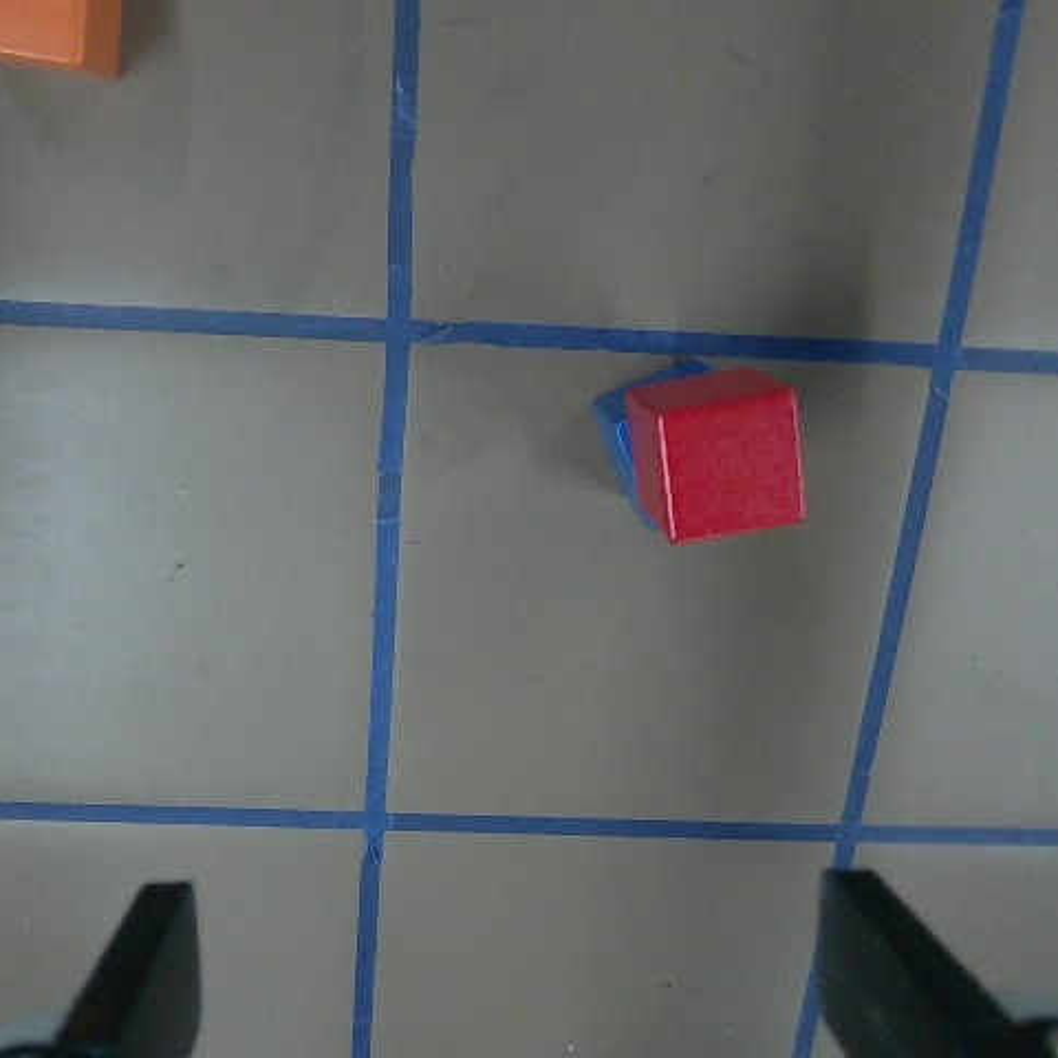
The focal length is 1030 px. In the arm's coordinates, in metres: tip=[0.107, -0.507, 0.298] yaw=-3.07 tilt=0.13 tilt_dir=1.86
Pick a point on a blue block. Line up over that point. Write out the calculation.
Blue block: at (609, 408)
Spot straight below the gripper: (433, 498)
Gap right in the picture ≈ 0.072 m
Gap up in the picture ≈ 0.042 m
Picture right, in the arm's axes = (cos(yaw), sin(yaw)) = (cos(-3.07), sin(-3.07)) = (-0.997, -0.072)
Picture up, in the arm's axes = (-sin(yaw), cos(yaw)) = (0.072, -0.997)
Move = gap right · picture right + gap up · picture up = 0.072 · (-0.997, -0.072) + 0.042 · (0.072, -0.997) = (-0.069, -0.047) m
Target = tip + move = (0.107, -0.507) + (-0.069, -0.047) = (0.038, -0.554) m
Length of the move = √((-0.069)² + (-0.047)²) = 0.083 m
Lined up already (within 0.02 m)? 0.083 ≥ 0.02, so no
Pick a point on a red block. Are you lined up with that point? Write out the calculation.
Red block: at (717, 446)
Spot straight below the gripper: (433, 498)
Gap right in the picture ≈ 0.094 m
Gap up in the picture ≈ 0.037 m
Picture right, in the arm's axes = (cos(yaw), sin(yaw)) = (cos(-3.07), sin(-3.07)) = (-0.997, -0.072)
Picture up, in the arm's axes = (-sin(yaw), cos(yaw)) = (0.072, -0.997)
Move = gap right · picture right + gap up · picture up = 0.094 · (-0.997, -0.072) + 0.037 · (0.072, -0.997) = (-0.091, -0.044) m
Target = tip + move = (0.107, -0.507) + (-0.091, -0.044) = (0.016, -0.551) m
Length of the move = √((-0.091)² + (-0.044)²) = 0.101 m
Lined up (within 0.02 m)? 0.101 ≥ 0.02, so no
